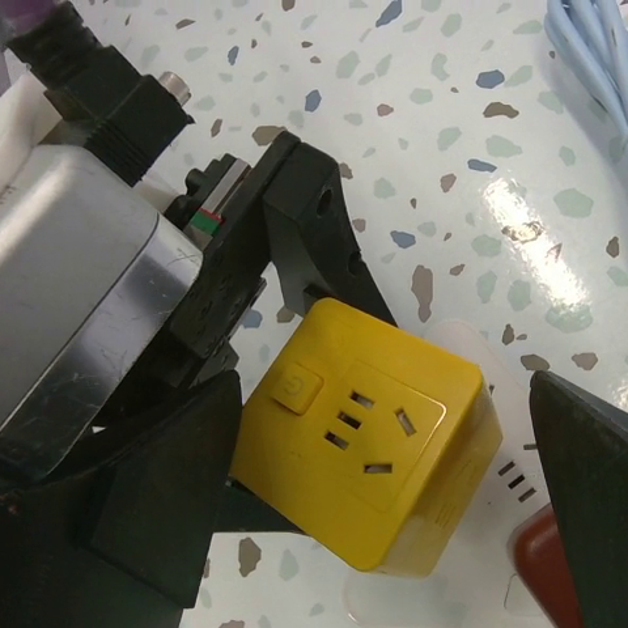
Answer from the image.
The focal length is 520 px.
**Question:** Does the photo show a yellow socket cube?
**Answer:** Yes.

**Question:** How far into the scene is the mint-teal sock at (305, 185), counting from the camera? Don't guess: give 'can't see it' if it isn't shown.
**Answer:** can't see it

